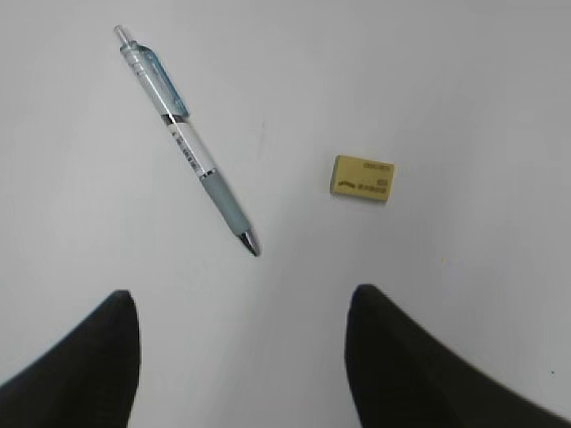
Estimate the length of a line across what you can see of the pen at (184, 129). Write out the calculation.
Actual size: about 14.7 cm
Edges: (120, 25), (259, 250)
Apparent size = sqrt((259 - 120)^2 + (250 - 25)^2) = 264 px
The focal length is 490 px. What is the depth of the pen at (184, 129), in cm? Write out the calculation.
Distance from the camera = focal length * actual size / apparent size = 490 * 14.7 / 264 = 27.3 cm
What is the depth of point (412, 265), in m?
0.292
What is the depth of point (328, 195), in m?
0.287
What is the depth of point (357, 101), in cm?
28.5
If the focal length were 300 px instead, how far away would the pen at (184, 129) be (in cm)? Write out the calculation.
Distance from the camera = focal length * actual size / apparent size = 300 * 14.7 / 264 = 16.7 cm
